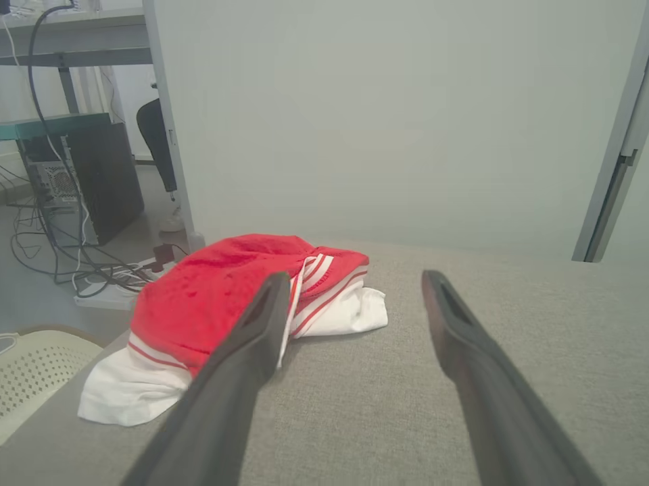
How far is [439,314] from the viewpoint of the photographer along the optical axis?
3.32 inches

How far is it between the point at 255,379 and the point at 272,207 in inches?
31.38

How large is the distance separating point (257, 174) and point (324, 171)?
0.167m

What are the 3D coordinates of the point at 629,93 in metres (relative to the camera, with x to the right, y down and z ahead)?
(0.577, -0.289, 0.567)

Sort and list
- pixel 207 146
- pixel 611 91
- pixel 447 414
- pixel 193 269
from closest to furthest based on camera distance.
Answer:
pixel 447 414 → pixel 193 269 → pixel 611 91 → pixel 207 146

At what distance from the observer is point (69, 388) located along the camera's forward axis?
0.306 meters

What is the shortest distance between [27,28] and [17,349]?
0.716m

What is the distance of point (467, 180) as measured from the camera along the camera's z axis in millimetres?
706

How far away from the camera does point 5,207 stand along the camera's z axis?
5.704ft

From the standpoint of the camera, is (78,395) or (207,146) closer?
(78,395)

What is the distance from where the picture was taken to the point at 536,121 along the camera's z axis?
627 millimetres

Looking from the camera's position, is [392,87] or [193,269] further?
[392,87]

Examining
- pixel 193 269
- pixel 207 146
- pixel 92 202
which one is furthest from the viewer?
pixel 92 202

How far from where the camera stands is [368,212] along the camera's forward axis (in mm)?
796

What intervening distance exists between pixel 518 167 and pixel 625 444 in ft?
1.968

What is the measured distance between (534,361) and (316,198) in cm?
62.6

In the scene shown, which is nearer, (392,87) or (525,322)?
(525,322)

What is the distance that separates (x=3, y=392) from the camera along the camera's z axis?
68.6cm

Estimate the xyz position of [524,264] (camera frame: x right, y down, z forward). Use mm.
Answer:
(276, 30, 430)

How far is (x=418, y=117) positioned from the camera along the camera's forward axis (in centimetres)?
68.5

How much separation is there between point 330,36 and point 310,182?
0.302m

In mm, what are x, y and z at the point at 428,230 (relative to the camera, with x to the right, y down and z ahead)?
(248, -29, 772)

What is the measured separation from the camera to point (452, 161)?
0.700m
